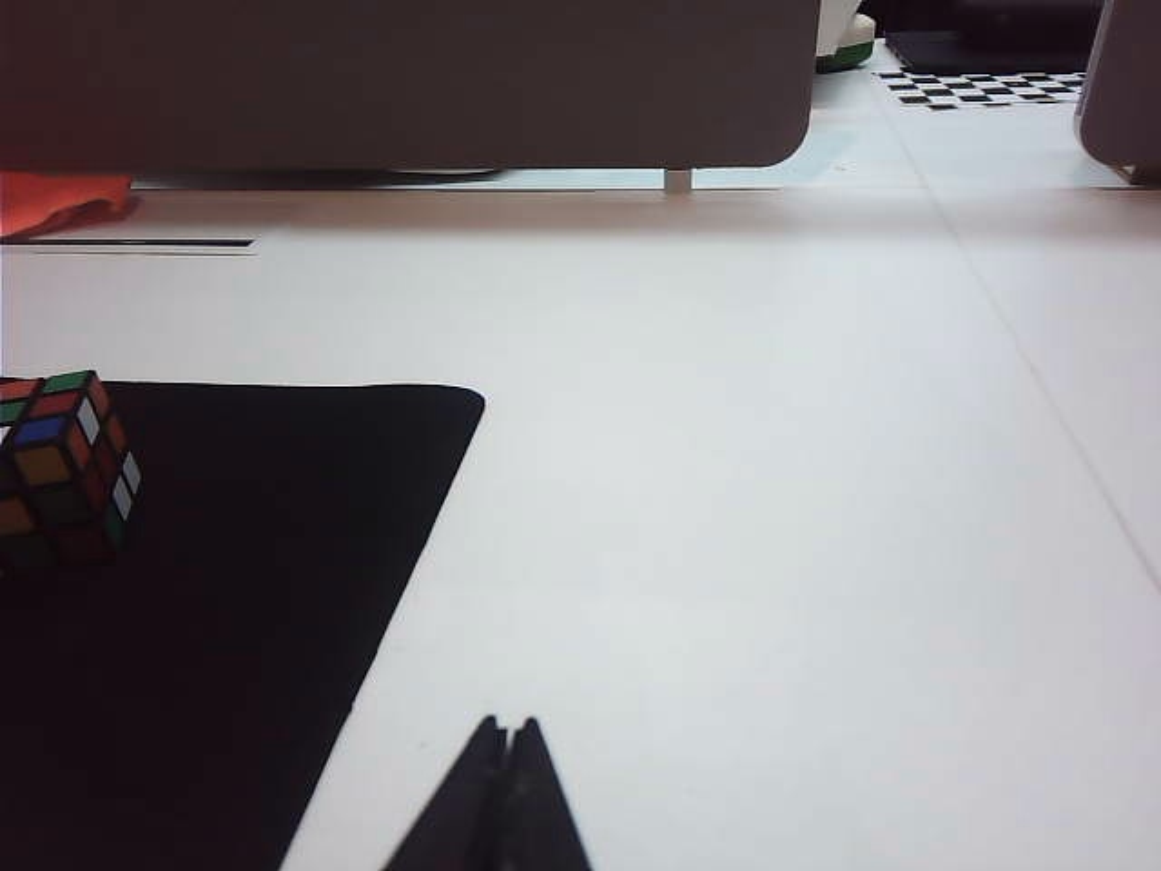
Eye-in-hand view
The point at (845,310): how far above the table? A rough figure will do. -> 0cm
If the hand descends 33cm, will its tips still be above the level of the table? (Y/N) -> N
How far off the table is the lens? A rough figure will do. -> 22cm
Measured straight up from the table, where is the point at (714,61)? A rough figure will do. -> 10cm
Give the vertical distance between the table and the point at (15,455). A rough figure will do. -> 6cm
